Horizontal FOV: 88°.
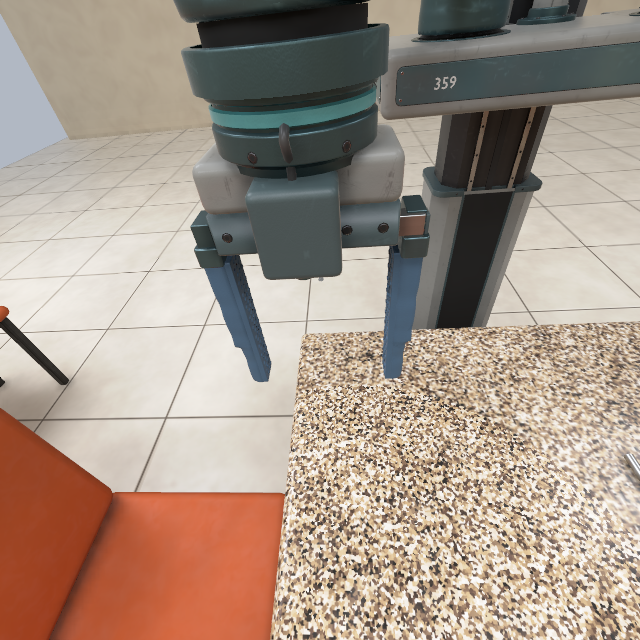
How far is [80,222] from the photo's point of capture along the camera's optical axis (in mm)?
3170

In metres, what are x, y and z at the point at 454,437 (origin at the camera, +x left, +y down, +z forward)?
(-0.220, 0.192, 0.539)

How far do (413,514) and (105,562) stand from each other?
0.633m

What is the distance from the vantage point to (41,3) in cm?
468.5

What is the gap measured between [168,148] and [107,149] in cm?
112.8

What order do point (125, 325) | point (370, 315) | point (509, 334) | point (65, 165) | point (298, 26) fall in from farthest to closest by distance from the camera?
point (65, 165) > point (125, 325) > point (370, 315) > point (509, 334) > point (298, 26)

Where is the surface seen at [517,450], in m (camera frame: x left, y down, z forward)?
(-0.309, 0.204, 0.515)

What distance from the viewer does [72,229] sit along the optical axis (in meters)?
3.067

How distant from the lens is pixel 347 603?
0.400m

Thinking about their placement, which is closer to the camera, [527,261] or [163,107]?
[527,261]

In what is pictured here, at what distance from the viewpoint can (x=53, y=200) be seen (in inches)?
145.09

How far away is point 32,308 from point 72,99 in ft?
17.501

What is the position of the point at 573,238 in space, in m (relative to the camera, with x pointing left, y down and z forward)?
(-1.717, -0.552, 2.233)

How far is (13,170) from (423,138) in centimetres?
575.3

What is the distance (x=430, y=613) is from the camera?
1.270 feet

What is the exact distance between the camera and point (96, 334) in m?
1.944

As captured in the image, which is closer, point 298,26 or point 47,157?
point 298,26

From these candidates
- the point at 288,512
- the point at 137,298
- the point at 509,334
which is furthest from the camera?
the point at 137,298

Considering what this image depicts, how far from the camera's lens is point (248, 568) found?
63.3cm

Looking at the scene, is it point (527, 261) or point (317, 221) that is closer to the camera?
point (317, 221)

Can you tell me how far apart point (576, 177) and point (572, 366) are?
322.4 centimetres

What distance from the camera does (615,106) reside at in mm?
4422

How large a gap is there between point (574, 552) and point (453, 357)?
331 millimetres
